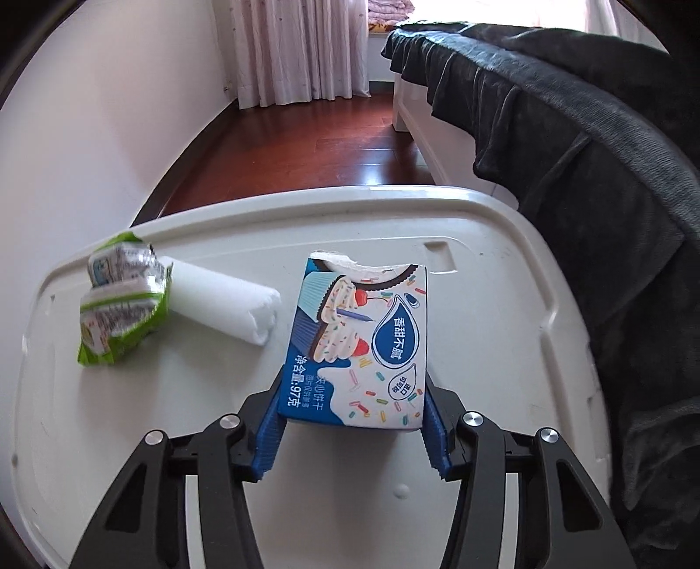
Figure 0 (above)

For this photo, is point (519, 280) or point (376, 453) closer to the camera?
point (376, 453)
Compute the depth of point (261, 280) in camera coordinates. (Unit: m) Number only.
0.177
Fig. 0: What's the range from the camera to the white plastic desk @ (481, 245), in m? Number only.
0.189
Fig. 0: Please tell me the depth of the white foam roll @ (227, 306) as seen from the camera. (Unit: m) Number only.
0.145
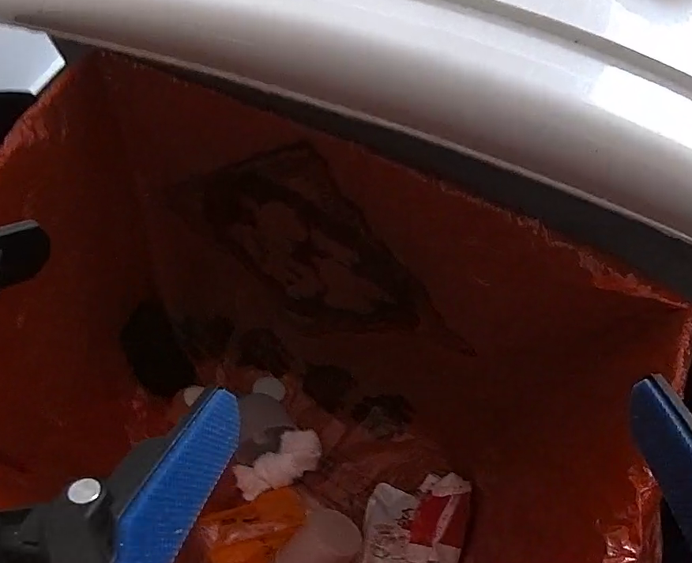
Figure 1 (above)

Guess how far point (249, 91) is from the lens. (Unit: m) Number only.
0.221
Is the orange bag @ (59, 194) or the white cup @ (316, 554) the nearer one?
orange bag
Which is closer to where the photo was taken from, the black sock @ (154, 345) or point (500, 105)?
point (500, 105)
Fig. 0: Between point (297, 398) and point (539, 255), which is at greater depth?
point (539, 255)
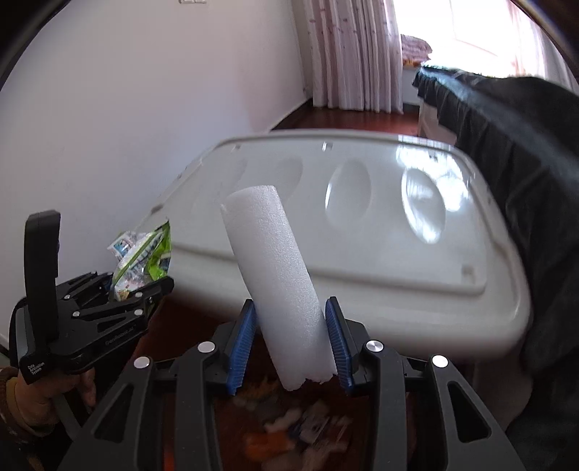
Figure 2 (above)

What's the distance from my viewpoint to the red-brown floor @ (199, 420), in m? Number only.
0.042
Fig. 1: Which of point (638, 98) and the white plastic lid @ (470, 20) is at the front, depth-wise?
point (638, 98)
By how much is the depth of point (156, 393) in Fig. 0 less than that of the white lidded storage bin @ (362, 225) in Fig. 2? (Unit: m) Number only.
0.140
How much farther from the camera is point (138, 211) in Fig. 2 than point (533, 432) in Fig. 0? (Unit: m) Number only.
0.457
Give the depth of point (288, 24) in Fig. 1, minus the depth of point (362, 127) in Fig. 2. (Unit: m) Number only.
-1.201
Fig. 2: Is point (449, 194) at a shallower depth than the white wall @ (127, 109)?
yes
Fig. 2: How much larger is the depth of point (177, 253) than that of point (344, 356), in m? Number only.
0.222
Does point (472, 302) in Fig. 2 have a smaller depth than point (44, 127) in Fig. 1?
yes
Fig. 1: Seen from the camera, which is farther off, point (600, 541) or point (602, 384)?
point (602, 384)
